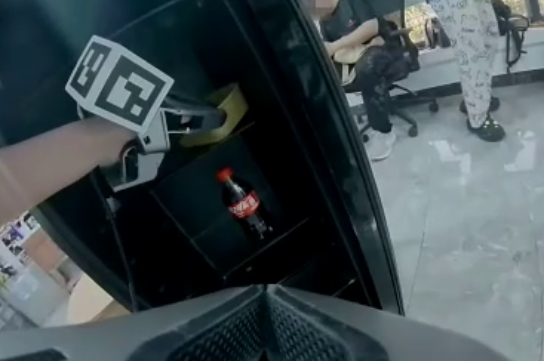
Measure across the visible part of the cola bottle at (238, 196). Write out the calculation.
Actual size ≈ 16.3 cm
Opposite edges: (222, 171), (267, 239)
Apparent size = √((267 - 222)² + (239 - 171)²) = 82 px
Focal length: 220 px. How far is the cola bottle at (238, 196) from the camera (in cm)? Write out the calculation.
Distance = focal length × actual size / apparent size = 220 × 16.3 / 82 = 43.7 cm
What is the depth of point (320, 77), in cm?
22.6
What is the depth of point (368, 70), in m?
1.116
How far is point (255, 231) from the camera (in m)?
0.442
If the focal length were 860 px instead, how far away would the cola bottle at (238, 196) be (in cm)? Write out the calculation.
Distance = focal length × actual size / apparent size = 860 × 16.3 / 82 = 171.0 cm
